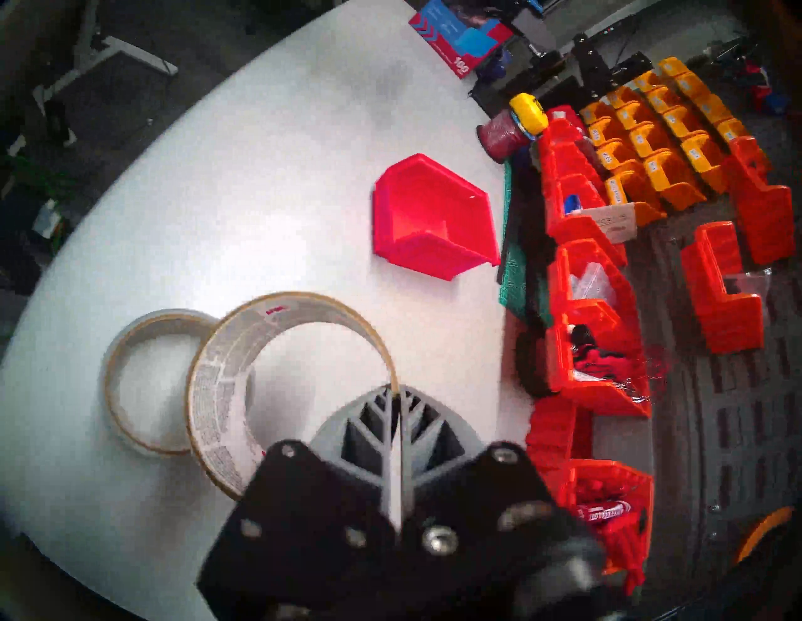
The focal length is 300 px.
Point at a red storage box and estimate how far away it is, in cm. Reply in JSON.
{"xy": [433, 218], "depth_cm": 42.5}
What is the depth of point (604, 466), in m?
0.256
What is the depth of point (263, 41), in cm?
145.6
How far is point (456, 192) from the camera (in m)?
0.376
